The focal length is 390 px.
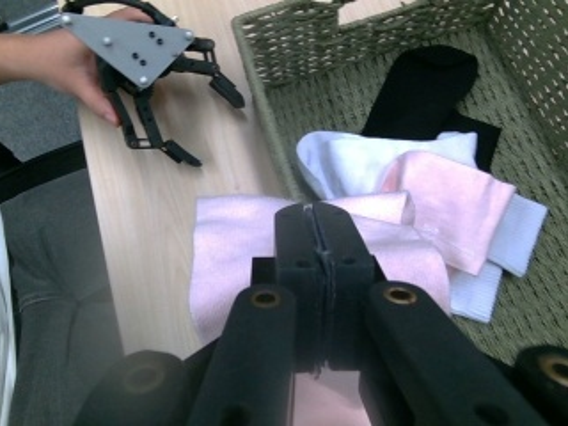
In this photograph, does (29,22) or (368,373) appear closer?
(368,373)

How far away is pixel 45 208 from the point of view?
1.614 ft

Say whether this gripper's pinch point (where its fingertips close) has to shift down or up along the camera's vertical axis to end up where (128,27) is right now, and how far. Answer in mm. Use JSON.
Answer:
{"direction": "up", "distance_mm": 146}

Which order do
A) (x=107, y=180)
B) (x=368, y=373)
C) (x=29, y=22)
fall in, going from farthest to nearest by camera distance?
(x=29, y=22), (x=107, y=180), (x=368, y=373)

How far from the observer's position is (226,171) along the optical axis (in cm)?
39.7

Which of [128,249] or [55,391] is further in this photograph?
[55,391]

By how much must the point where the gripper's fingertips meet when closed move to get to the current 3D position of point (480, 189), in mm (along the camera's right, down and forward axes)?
(147, -25, 192)

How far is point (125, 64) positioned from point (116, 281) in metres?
0.21

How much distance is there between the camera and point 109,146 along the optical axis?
41.8 cm

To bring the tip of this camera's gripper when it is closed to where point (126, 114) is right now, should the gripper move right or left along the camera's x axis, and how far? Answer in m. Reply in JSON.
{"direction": "left", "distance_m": 0.147}

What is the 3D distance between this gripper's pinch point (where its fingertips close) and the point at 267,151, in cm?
29.4

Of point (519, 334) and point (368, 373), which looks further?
point (519, 334)

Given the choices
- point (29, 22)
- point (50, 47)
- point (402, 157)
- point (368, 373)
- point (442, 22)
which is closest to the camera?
point (368, 373)

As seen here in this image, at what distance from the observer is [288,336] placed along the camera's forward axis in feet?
0.20

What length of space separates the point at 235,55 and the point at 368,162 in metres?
0.20

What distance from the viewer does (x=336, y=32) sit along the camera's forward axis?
1.141ft

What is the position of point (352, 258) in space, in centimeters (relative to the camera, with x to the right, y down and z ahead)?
(1.4, 1.0, 8.2)

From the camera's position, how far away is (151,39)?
294 mm

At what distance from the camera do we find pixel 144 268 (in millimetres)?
381

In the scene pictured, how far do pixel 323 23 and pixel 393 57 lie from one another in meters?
0.11

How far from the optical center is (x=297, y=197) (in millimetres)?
258

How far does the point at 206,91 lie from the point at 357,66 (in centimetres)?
16.4

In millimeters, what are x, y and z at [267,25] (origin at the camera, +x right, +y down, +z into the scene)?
(-14, -154, 315)

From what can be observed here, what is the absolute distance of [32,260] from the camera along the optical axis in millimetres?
471

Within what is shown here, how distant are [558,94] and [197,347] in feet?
1.29

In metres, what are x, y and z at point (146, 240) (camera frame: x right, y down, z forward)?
(-0.140, 0.028, 0.388)

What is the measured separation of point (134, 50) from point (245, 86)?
0.15m
